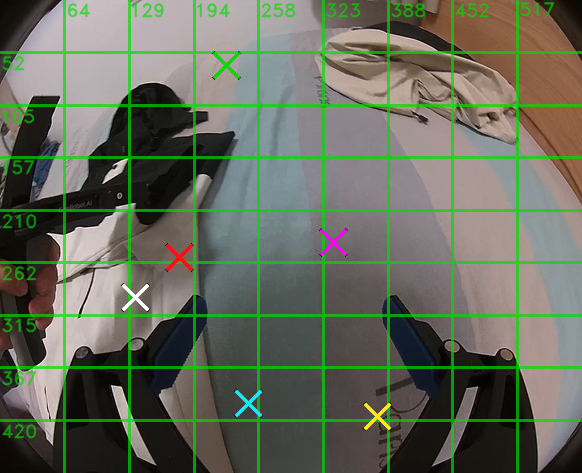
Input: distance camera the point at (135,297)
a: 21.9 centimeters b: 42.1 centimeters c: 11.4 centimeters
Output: a
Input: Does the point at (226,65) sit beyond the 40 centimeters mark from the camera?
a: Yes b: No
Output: a
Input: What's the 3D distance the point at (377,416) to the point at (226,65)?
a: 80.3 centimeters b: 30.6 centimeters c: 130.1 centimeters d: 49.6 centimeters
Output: a
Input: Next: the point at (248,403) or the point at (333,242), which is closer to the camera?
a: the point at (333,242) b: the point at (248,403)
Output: b
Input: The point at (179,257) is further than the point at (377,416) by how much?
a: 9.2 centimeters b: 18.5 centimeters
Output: a
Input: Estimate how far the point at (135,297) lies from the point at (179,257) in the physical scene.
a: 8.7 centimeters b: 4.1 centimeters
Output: a
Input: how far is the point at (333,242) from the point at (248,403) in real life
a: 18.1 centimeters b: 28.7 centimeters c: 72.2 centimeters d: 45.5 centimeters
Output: a
